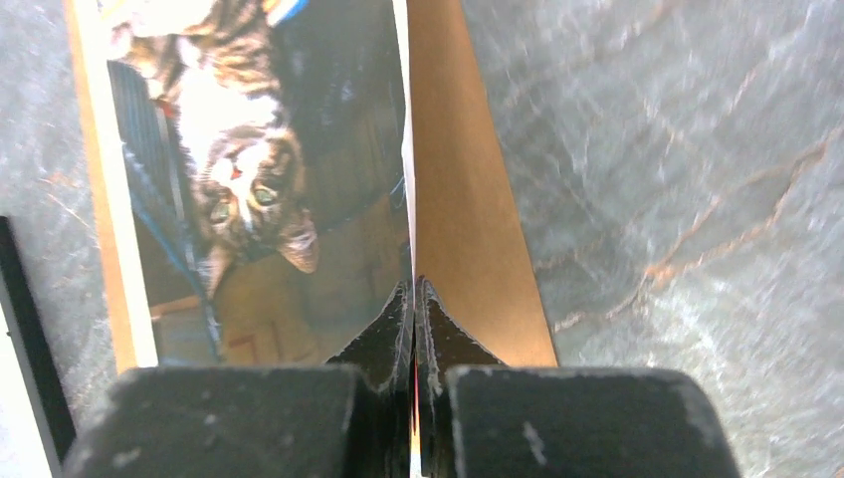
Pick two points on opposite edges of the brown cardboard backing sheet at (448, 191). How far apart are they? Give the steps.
Real size ~ 4.6 cm
Edge pixels: (416, 200), (506, 176)
Apparent size = sqrt((506 - 416)**2 + (200 - 176)**2) = 93 px
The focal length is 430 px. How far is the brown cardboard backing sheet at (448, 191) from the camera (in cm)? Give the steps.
Distance = focal length * real size / apparent size = 430 * 4.6 / 93 = 21.3 cm
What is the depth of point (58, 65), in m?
0.352
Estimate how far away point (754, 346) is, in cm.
16.1
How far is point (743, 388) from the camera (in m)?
0.162
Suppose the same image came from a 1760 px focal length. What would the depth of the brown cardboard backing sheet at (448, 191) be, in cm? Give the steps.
Distance = focal length * real size / apparent size = 1760 * 4.6 / 93 = 87.1 cm
